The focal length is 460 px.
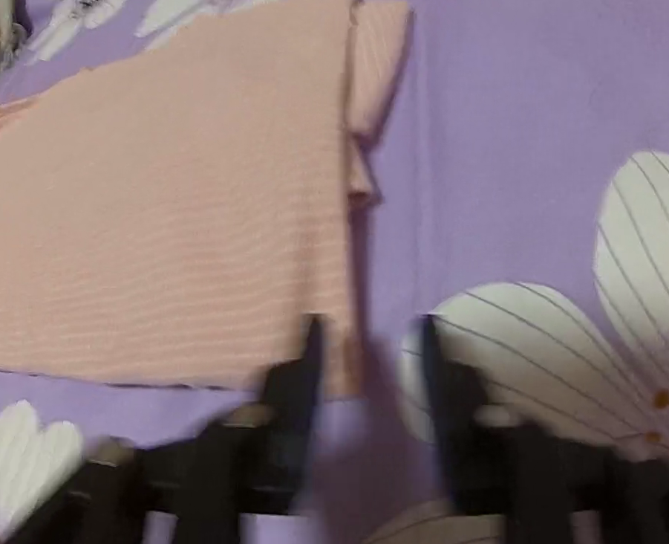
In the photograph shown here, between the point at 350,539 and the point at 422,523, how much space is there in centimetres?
2.3

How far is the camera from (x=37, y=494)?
167mm

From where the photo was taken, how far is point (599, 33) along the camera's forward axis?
0.180 m

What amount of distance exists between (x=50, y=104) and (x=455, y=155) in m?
0.355

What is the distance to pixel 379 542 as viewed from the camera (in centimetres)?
12.4

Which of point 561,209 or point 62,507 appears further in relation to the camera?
point 561,209

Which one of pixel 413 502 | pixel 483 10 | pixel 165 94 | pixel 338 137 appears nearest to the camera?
pixel 413 502

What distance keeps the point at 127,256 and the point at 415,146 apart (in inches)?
5.67

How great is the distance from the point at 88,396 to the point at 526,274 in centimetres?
19.0

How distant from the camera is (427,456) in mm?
131

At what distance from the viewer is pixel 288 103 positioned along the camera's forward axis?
8.18 inches

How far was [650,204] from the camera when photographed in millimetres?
138

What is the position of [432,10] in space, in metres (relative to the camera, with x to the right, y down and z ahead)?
(0.054, -0.147, 0.225)

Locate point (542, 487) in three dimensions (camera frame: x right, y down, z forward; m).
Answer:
(0.033, 0.036, 0.064)

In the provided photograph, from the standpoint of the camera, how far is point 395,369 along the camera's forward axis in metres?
0.147

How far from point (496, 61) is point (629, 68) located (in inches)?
2.63

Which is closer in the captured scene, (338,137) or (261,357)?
(261,357)

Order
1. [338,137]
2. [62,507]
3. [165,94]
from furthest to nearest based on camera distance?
[165,94] > [338,137] > [62,507]

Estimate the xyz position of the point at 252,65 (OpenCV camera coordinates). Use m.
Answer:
(-0.048, -0.113, 0.233)

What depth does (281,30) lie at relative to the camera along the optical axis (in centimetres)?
24.0

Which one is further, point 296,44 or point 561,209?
point 296,44

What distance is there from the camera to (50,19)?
0.504 meters

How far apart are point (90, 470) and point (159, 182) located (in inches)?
6.94
